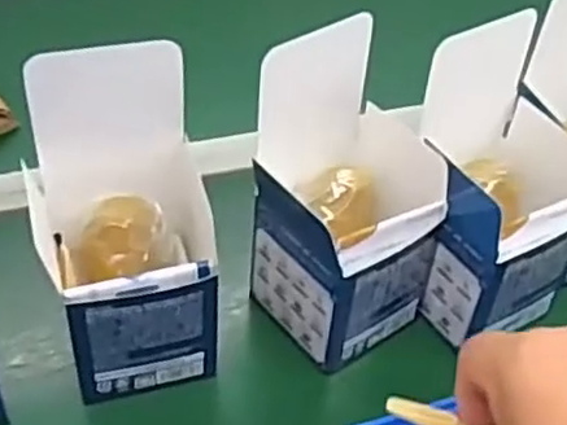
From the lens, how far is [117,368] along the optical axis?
1.577ft

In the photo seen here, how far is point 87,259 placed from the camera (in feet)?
1.57

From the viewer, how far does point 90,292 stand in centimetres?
43.4

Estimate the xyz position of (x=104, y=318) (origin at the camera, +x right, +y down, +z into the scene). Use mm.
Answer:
(-95, 56, 450)

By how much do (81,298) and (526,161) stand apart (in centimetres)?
28.1

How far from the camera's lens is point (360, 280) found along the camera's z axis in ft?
1.55

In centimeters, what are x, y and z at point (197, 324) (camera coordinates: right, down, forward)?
(-4.8, 6.3, 47.4)

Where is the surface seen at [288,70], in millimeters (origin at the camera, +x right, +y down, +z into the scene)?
(3, -74, 456)

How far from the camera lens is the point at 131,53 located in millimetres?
441

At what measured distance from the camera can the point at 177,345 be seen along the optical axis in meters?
0.48

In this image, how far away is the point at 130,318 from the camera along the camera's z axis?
1.490 ft

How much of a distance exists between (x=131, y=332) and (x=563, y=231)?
256 mm

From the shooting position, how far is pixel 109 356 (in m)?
0.47

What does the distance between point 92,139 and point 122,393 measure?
147 mm

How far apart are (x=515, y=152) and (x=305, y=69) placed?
0.16 metres

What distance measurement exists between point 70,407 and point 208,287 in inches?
4.70

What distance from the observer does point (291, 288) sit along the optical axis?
0.51 m
